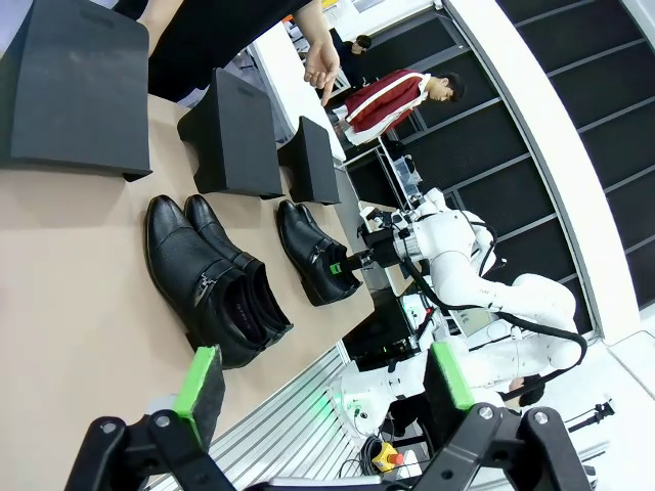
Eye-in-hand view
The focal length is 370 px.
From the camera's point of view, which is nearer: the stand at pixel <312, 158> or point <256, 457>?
point <256, 457>
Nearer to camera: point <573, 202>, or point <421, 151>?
point <573, 202>
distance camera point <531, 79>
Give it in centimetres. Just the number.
362
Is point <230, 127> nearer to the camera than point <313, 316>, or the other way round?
point <230, 127>
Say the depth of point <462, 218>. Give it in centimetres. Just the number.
80
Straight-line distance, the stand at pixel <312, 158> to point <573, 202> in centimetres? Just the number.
388
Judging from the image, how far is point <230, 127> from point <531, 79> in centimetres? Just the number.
435
